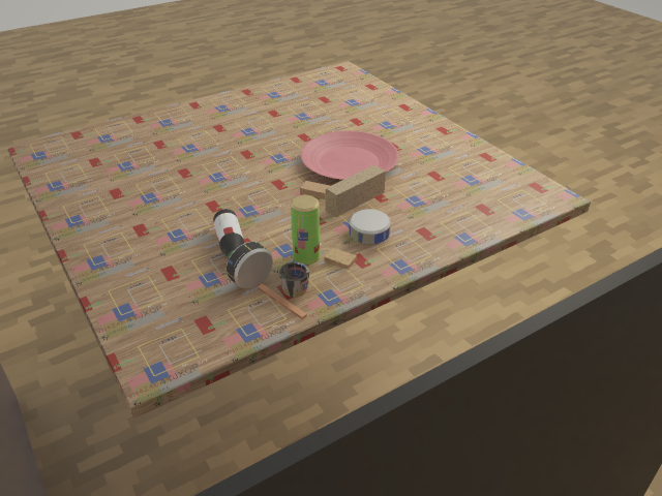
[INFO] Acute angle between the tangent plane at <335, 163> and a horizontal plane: 0°
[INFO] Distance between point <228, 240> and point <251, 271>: 11 cm
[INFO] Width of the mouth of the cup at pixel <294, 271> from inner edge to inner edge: 5 cm
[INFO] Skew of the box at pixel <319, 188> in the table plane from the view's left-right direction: 21°
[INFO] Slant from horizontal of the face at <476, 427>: 90°
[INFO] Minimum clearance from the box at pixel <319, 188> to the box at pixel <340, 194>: 3 cm
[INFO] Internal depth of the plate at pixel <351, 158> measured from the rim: 2 cm
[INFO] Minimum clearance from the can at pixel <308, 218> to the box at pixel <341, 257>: 1 cm
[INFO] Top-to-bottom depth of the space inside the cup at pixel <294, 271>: 4 cm
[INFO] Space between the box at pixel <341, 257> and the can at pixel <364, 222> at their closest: 5 cm
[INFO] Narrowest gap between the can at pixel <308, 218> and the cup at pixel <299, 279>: 4 cm
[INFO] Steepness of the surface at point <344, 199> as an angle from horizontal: 90°
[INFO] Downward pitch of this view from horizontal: 38°
